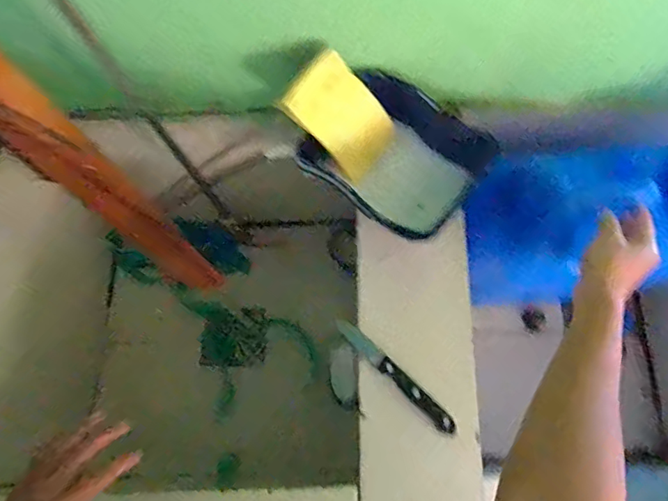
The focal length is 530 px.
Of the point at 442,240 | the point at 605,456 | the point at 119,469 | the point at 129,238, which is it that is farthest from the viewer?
the point at 129,238

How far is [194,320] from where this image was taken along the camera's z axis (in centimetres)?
103.1

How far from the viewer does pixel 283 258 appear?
41.22 inches

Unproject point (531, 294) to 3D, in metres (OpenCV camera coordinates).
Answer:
(0.335, 0.074, 0.878)

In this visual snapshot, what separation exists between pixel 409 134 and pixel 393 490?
415 millimetres

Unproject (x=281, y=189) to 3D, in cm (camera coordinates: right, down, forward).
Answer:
(-9.8, -11.5, 102.1)

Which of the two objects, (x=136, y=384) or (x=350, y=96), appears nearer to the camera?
(x=350, y=96)

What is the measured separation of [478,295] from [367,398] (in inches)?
15.05

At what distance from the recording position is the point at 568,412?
0.418m

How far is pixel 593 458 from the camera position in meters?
0.384

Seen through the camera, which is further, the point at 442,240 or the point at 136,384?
the point at 136,384

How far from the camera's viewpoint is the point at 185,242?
998 millimetres

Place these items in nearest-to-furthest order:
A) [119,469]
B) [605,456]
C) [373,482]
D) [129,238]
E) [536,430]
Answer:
[605,456] < [536,430] < [119,469] < [373,482] < [129,238]

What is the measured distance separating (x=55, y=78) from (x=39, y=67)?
0.88 inches

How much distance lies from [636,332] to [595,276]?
0.620m

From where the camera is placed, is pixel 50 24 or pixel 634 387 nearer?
pixel 50 24

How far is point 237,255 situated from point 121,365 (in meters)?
0.281

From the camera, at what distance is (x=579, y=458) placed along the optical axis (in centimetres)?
39.0

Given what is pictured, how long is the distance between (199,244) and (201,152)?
22.6 centimetres

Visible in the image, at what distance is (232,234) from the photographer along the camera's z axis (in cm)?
102.7

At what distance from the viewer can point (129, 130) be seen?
2.620ft

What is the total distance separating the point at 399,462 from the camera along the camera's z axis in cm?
57.5

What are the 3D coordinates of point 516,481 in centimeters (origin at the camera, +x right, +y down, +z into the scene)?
(14.2, 17.9, 40.3)
